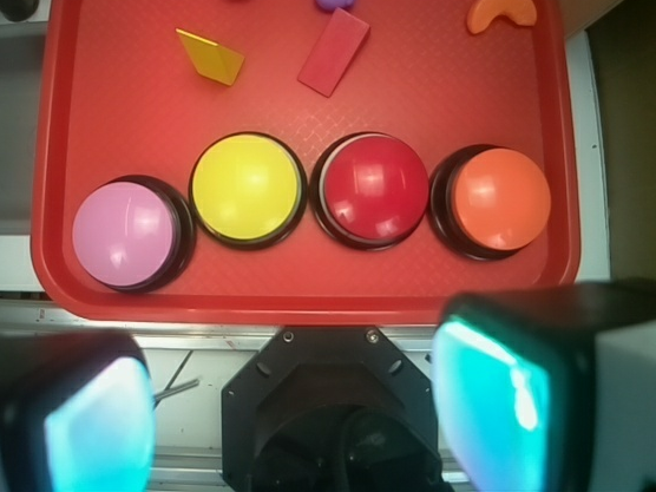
(1) I'd like to know the distance between the yellow domed button at pixel (247,188) and the red plastic tray at pixel (70,104). Answer in millimeters. Format: JSON
Solution: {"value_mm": 164}
(2) Does the yellow domed button at pixel (247,188) fit in 180 mm of space side to side? Format: JSON
Solution: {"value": true}
